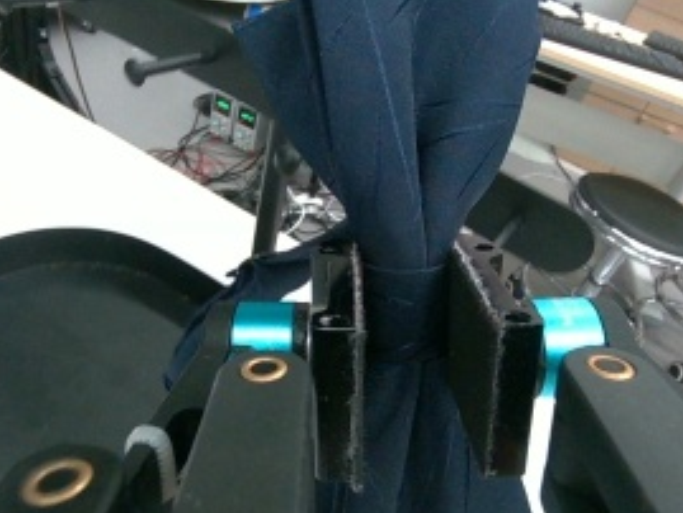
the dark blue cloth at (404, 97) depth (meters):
0.082
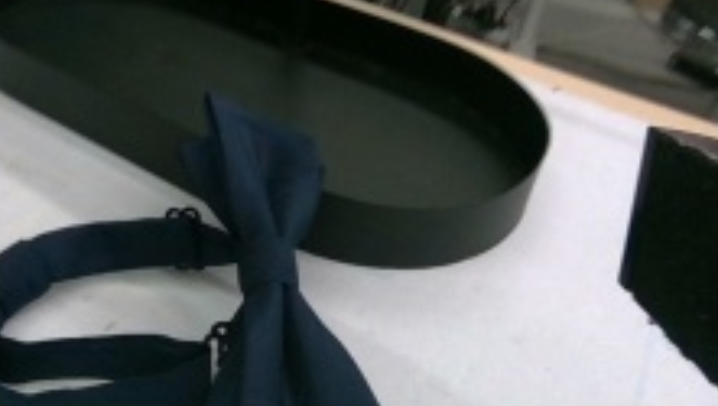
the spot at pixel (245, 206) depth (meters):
0.210
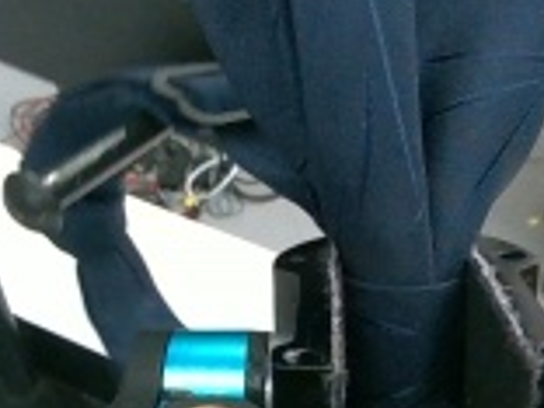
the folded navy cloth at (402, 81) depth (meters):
0.084
